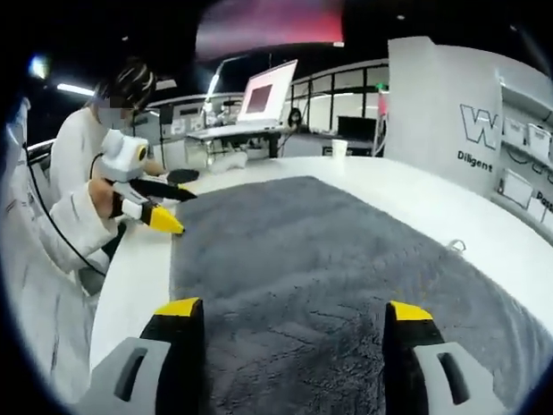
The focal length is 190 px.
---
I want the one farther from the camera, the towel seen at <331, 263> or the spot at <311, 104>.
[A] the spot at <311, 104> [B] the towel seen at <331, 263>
[A]
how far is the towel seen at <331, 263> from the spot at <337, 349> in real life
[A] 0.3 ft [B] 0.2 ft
[A]
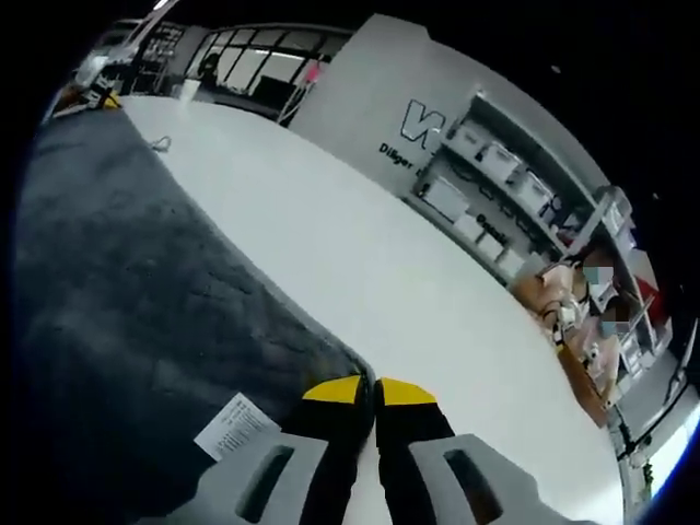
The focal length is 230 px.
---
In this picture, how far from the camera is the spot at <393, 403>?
0.3 ft
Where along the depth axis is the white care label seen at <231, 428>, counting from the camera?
0.2 ft
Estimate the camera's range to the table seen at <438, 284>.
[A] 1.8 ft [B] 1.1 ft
[B]
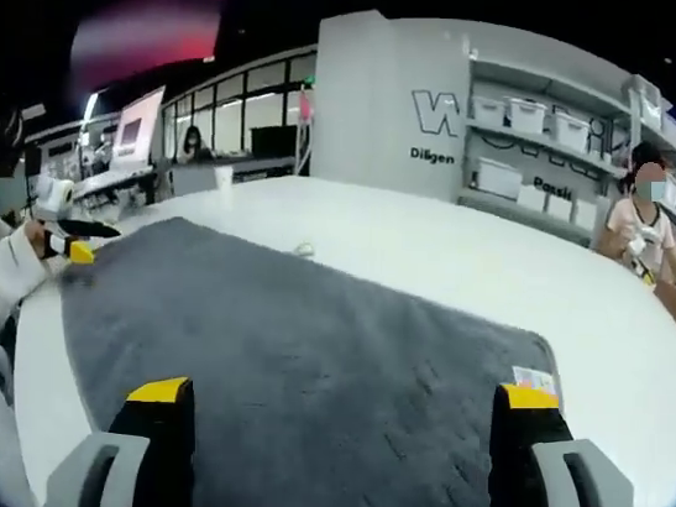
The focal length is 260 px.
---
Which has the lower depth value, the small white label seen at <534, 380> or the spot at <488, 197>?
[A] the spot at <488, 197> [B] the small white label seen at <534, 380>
[B]
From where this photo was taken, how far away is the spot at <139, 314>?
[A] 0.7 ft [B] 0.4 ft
[A]
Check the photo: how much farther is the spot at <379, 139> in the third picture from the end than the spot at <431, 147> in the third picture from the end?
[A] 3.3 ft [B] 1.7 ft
[B]
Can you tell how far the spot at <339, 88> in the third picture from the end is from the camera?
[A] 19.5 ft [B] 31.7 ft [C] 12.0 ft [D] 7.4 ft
[C]
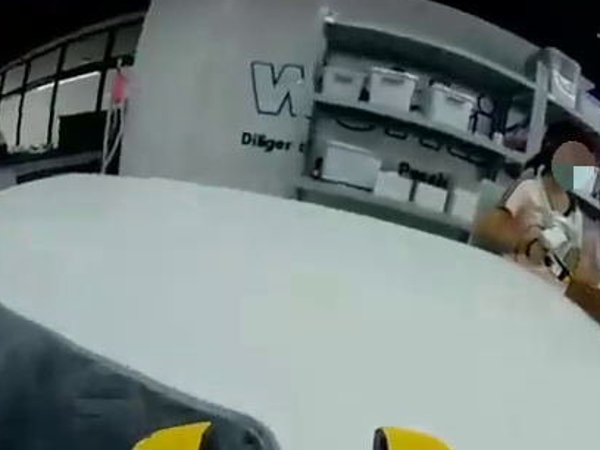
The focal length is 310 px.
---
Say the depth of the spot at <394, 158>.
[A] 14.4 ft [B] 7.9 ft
[B]
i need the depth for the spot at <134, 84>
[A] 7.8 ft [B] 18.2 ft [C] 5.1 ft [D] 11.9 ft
[A]
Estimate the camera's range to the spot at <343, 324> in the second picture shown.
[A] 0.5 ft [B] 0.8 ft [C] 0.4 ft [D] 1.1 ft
[A]
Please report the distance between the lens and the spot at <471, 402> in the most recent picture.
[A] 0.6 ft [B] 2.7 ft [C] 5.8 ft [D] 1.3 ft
[A]
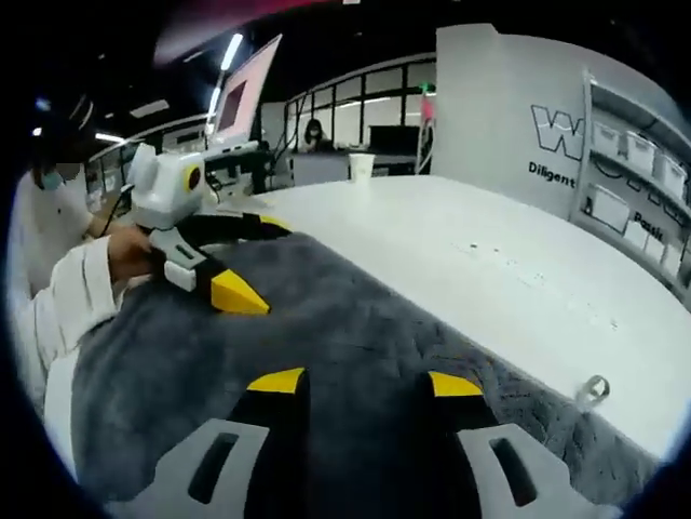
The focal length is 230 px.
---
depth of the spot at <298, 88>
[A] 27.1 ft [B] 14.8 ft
[B]
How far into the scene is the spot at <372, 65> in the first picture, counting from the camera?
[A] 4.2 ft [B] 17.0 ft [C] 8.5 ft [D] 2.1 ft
[C]
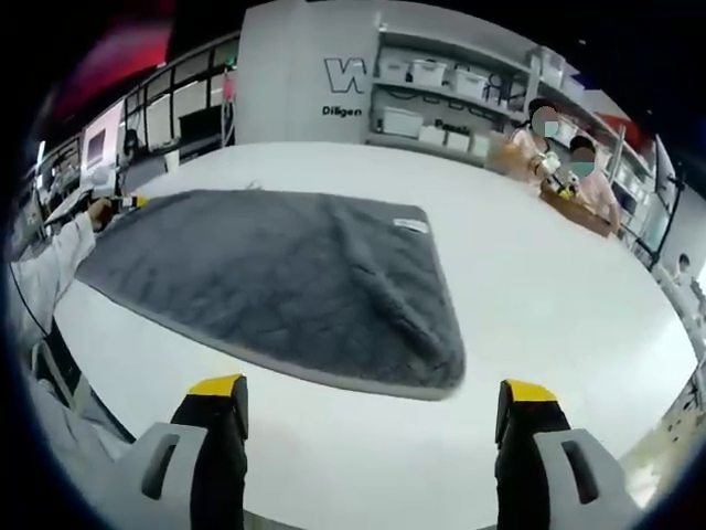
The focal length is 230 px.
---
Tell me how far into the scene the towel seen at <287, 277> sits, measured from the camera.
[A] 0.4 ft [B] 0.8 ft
[B]
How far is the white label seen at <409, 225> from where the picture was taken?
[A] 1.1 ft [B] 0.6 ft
[A]
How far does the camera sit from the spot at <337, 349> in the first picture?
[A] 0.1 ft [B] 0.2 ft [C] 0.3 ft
[C]
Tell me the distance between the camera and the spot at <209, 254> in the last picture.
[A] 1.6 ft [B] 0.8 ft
[B]
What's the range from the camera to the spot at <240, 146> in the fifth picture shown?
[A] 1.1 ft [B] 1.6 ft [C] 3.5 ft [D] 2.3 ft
[A]
